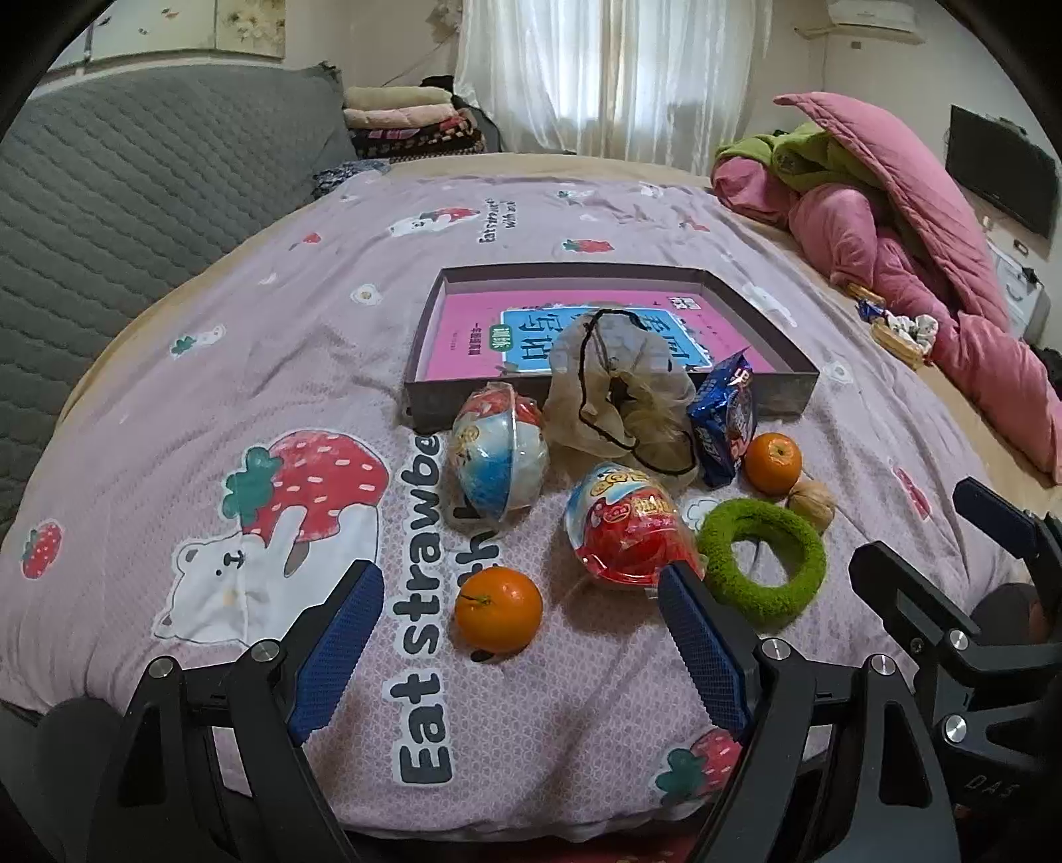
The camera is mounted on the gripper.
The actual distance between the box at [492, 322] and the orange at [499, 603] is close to 10.7 inches.
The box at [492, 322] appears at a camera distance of 14.2 inches.
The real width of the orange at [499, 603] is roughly 1.4 inches.
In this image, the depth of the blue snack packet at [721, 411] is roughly 8.3 inches.
